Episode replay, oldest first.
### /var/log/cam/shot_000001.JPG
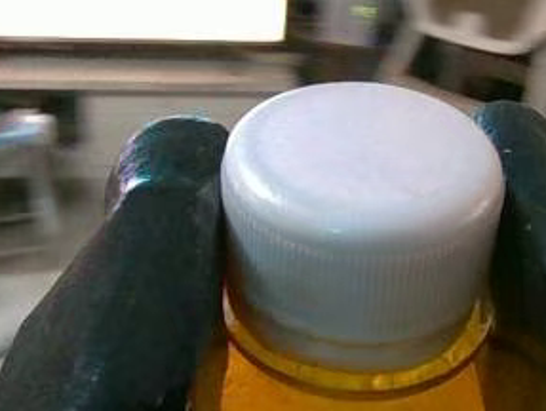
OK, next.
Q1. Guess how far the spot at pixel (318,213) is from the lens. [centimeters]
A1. 6.8 centimeters

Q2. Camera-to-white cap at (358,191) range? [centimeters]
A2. 7.0 centimeters

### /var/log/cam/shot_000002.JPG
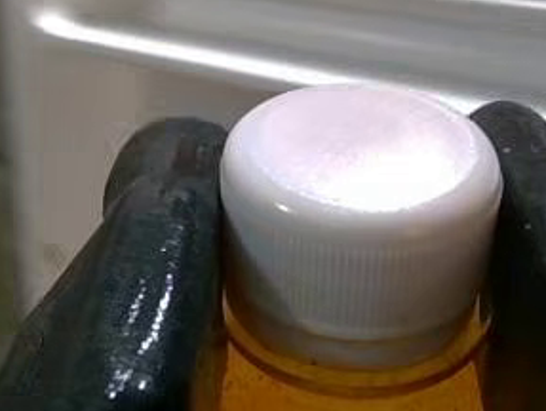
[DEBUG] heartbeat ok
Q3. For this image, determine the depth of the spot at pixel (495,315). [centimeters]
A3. 8.0 centimeters

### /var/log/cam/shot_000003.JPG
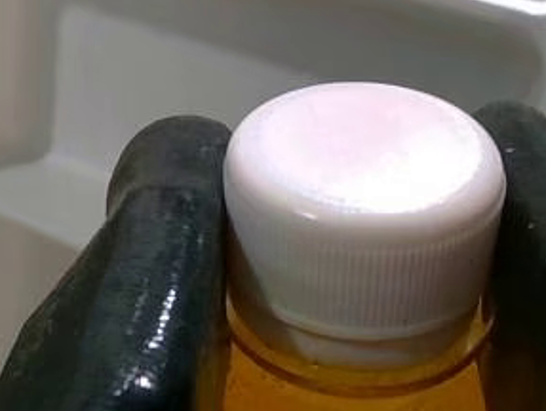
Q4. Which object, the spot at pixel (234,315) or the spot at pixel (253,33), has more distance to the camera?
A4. the spot at pixel (253,33)

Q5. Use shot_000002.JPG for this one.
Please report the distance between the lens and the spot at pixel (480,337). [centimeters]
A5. 8.1 centimeters

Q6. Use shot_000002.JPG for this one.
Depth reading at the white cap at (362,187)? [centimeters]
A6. 7.2 centimeters

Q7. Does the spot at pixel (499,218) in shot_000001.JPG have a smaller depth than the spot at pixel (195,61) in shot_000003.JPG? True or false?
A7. true

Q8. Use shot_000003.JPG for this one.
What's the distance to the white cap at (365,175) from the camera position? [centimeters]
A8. 7.3 centimeters

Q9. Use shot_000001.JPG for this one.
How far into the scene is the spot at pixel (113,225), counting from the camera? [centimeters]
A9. 7.0 centimeters

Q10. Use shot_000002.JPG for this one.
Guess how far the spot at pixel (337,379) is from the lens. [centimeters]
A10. 7.8 centimeters

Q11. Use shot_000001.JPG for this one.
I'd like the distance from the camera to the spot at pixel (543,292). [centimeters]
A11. 6.6 centimeters

